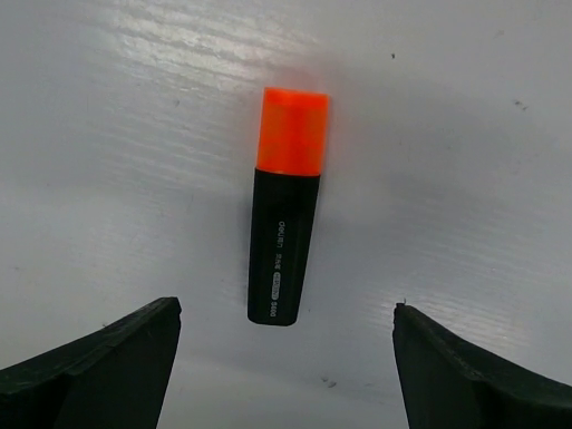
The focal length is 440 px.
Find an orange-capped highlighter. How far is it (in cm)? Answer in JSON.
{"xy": [287, 230], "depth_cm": 18.8}
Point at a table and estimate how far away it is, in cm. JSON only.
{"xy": [157, 48], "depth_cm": 17.4}
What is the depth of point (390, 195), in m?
0.198
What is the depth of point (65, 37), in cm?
17.1
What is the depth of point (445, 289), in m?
0.216
